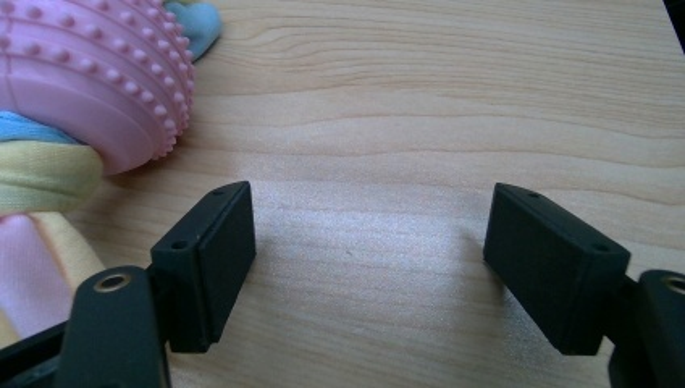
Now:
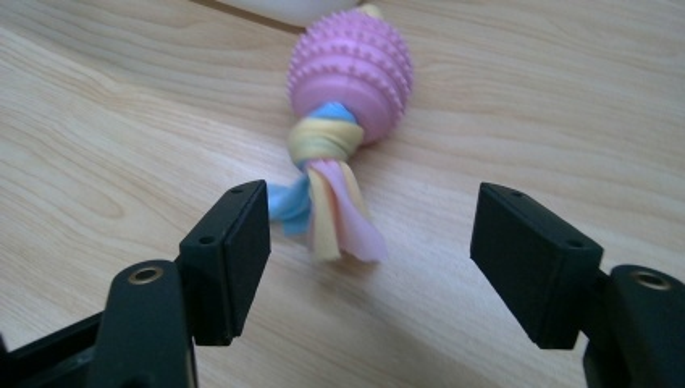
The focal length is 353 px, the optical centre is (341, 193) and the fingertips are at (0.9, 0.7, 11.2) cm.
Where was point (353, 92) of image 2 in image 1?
[26, 87]
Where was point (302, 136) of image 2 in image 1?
out of view
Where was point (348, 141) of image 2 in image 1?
[55, 175]
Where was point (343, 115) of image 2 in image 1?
[20, 132]
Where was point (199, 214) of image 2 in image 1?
out of view
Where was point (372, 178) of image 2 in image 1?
[167, 214]
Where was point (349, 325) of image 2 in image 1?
out of view
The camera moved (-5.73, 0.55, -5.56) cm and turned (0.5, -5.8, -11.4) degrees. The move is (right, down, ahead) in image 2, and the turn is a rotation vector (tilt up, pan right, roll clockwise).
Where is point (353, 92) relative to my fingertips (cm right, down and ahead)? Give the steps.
Same point in image 1: (26, 87)
Lens distortion: small
With the camera's turn undone = (26, 87) rotated by (-0.5, 5.8, 11.4) degrees = (110, 46)
Parallax in x = 110 - 353 = -243 px
Pixels from centre = 110 - 341 = -231 px
Depth = (focal length * move right - pixels from centre * move ahead) / parallax = (353 * (-5.73) - (-231) * (-5.56)) / (-243) = (-2022.69 - 1284.36) / (-243) = -3307.05 / (-243) = 13.6 cm
Right of the camera = (x - centre x) * depth / focal length = (353 - 341) * 13.6 / 353 = 0.5 cm
Down from the camera = (y - centre y) * depth / focal length = (92 - 193) * 13.6 / 353 = -3.9 cm
From the fingertips = (right, down, depth) - fingertips = (0.5, -3.9, 13.6) - (0.9, 0.7, 11.2) = (-0.4, -4.6, 2.4) cm
Between the fingers? no
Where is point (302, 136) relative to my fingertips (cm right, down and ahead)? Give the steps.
Same point in image 1: out of view, so can't triangulate
Estimated depth ~ 13.5 cm
Right of the camera = (x - centre x) * depth / focal length = (302 - 341) * 13.5 / 353 = -1.5 cm
Down from the camera = (y - centre y) * depth / focal length = (136 - 193) * 13.5 / 353 = -2.2 cm
From the fingertips = (right, down, depth) - fingertips = (-1.5, -2.2, 13.5) - (0.9, 0.7, 11.2) = (-2.4, -2.9, 2.3) cm
Between the fingers? no
